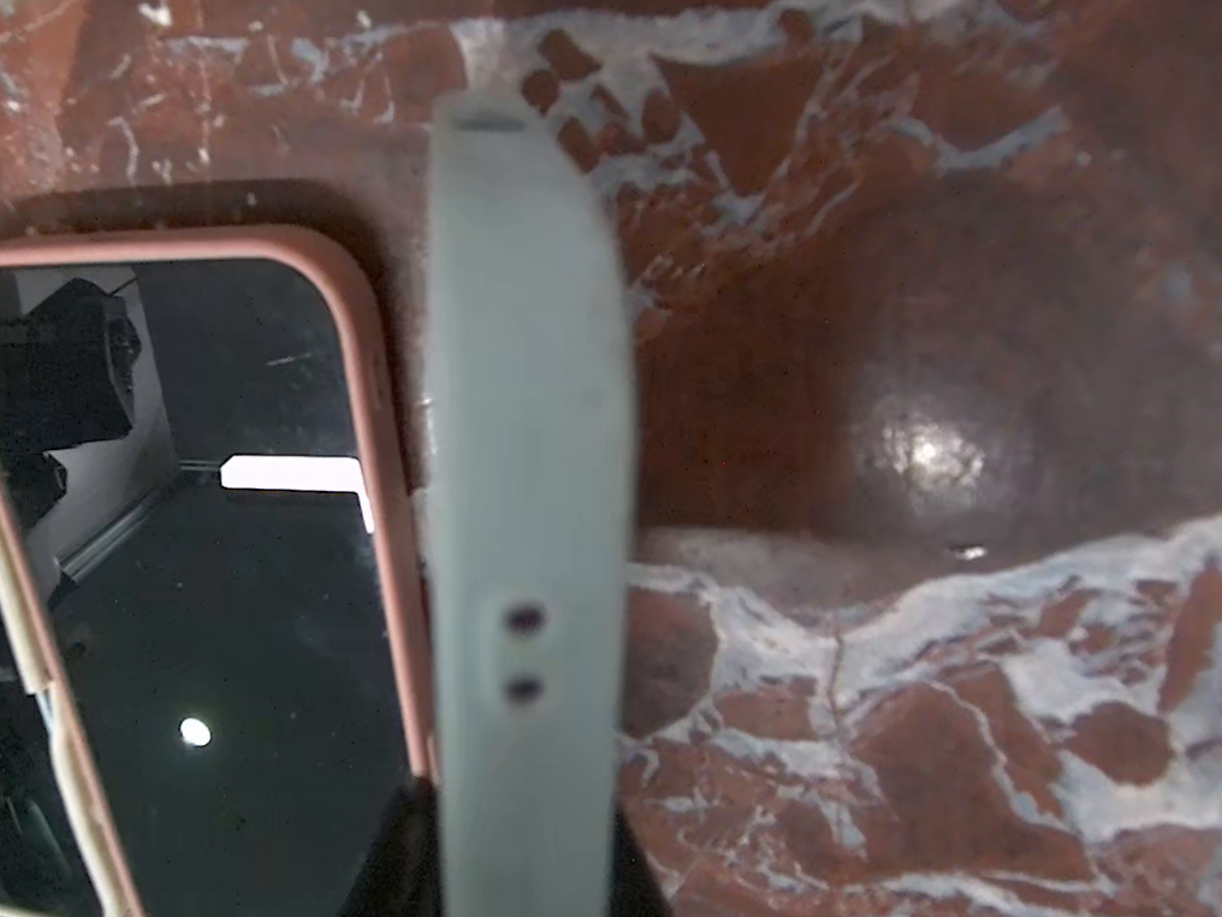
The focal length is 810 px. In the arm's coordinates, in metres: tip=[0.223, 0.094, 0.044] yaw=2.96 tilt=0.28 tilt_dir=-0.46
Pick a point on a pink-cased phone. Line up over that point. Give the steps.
Pink-cased phone: pixel (224, 243)
Going straight down, the gripper lands at: (569, 590)
Error right in the picture ≈ -0.050 m
Error up in the picture ≈ 0.052 m
Picture right, in the arm's axes = (cos(yaw), sin(yaw)) = (cos(2.96), sin(2.96)) = (-0.984, 0.181)
Picture up, in the arm's axes = (-sin(yaw), cos(yaw)) = (-0.181, -0.984)
Move = error right × picture right + error up × picture up = -0.050 × (-0.984, 0.181) + 0.052 × (-0.181, -0.984) = (0.040, -0.060) m
Goal = tip + move = (0.223, 0.094) + (0.040, -0.060) = (0.263, 0.034) m
Length of the move = √(0.040² + (-0.060)²) = 0.072 m
Lined up before moving (within 0.02 m)? 0.072 ≥ 0.02, so no
